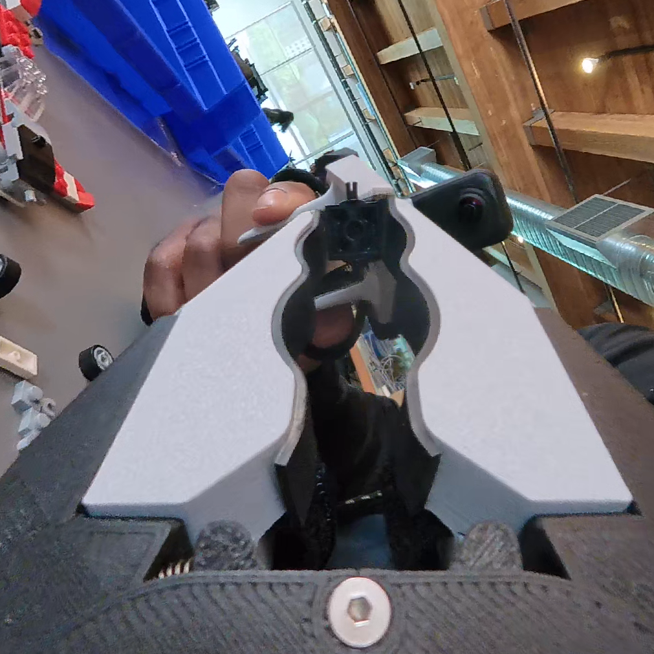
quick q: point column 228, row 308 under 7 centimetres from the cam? Nope.
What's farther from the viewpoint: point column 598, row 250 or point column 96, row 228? Point column 598, row 250 is deeper.
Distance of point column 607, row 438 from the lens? Point column 607, row 438 sits about 7.2 centimetres away.
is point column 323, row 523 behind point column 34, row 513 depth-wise Yep.
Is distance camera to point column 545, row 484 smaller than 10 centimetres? Yep.
